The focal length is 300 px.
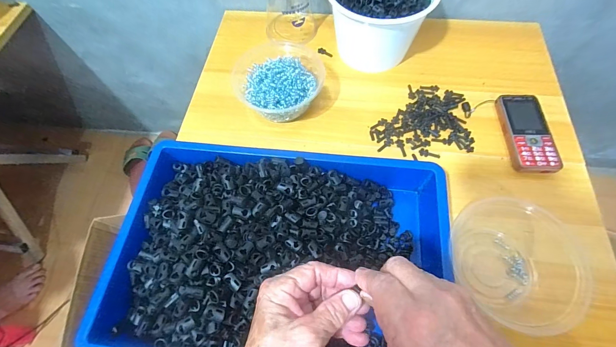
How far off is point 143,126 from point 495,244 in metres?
1.152

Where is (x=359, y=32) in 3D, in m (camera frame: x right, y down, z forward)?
(0.080, -0.222, 0.467)

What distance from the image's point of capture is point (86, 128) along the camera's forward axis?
110.7cm

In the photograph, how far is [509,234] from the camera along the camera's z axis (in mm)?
379

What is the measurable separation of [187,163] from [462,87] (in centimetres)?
44.8

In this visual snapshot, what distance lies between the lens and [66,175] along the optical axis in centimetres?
101.4

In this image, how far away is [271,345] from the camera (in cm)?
22.6

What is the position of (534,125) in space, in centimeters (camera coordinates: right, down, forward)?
(32.7, -6.9, 42.8)

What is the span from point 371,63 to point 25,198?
106.3 cm

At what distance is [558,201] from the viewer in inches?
15.43

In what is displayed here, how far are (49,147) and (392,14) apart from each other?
141.9cm

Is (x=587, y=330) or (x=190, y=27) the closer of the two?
(x=587, y=330)

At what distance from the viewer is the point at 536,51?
52.1 cm

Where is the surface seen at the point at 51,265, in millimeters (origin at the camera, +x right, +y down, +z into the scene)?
(-774, 277, 895)

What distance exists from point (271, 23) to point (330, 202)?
0.406 meters

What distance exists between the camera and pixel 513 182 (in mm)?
411

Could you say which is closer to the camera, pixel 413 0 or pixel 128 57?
pixel 413 0

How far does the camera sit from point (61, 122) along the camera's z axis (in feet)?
3.977

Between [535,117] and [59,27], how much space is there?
993mm

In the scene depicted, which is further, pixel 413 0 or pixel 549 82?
pixel 549 82

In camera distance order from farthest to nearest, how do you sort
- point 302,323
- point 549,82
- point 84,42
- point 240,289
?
1. point 84,42
2. point 549,82
3. point 240,289
4. point 302,323

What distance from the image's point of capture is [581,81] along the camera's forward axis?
67.4 cm

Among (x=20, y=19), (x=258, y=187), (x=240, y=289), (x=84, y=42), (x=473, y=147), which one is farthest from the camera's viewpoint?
(x=84, y=42)
